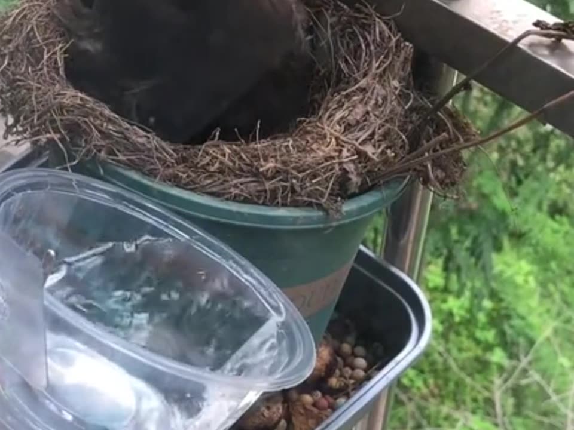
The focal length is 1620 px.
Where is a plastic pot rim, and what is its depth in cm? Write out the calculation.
Pixel: (250, 210)
Edge pixels: (101, 174), (393, 201)
Size in pixels = √((393 − 101)² + (201 − 174)²) = 293 px
True size ≈ 14.3 cm
Distance from the camera = focal length × true size ÷ size in pixels = 1620 × 14.3 ÷ 293 = 79.1 cm
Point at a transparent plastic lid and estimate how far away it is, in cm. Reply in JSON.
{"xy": [148, 283], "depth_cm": 83.4}
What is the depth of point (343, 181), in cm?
80.3
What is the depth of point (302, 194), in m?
0.790
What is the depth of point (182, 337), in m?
0.813
